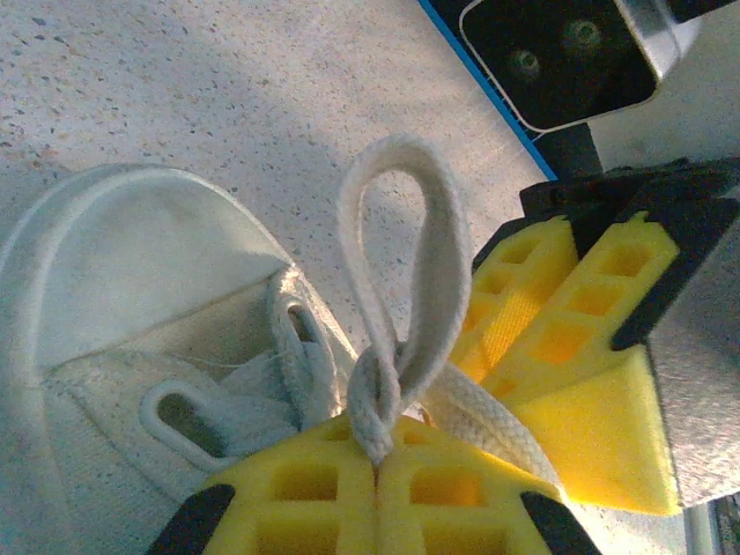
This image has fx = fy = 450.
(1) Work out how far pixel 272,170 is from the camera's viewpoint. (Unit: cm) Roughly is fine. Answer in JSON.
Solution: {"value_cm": 22}
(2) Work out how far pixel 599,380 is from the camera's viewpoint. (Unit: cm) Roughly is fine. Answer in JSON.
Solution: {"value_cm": 8}
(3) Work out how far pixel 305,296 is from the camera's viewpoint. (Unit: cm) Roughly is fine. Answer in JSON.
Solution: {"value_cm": 13}
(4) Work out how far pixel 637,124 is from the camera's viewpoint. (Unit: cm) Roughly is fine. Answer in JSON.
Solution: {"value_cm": 13}
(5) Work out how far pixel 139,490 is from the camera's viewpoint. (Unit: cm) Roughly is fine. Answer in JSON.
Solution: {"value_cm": 8}
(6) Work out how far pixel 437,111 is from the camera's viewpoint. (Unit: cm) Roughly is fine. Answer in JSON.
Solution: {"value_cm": 42}
